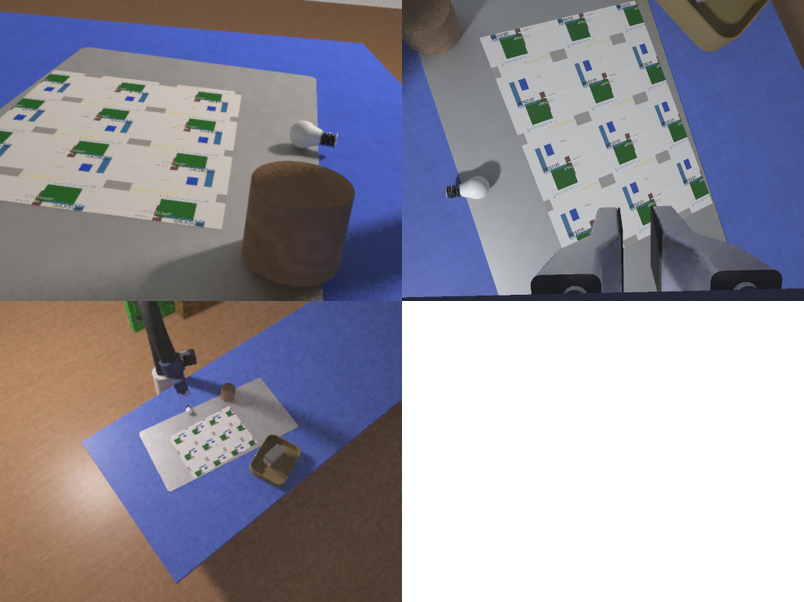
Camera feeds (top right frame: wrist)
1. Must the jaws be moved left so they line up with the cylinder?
Yep
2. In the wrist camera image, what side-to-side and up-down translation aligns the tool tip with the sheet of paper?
2.1 cm to the left, 1.6 cm up
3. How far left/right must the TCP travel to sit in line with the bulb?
15.1 cm to the left
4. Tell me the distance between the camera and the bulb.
30.5 cm
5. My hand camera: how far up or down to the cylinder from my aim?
11.3 cm up
